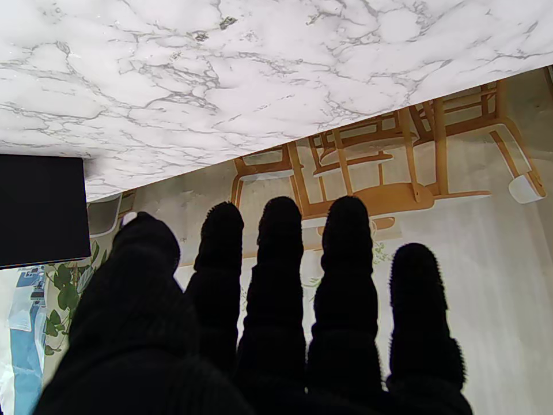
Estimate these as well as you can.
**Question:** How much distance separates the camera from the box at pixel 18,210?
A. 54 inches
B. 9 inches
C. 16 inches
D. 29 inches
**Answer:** C

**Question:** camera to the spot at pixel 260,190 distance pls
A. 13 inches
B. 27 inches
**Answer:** B

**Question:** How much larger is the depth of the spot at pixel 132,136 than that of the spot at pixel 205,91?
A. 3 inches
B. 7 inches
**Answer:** A

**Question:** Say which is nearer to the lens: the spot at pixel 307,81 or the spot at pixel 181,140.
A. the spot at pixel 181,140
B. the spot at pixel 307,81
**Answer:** B

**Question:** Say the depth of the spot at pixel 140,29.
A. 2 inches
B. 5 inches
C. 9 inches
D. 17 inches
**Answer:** C

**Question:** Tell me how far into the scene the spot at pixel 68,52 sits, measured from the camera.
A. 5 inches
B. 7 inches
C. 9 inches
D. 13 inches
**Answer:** C

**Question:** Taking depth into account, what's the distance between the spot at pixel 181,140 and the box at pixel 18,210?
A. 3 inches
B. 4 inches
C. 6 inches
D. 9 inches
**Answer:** D

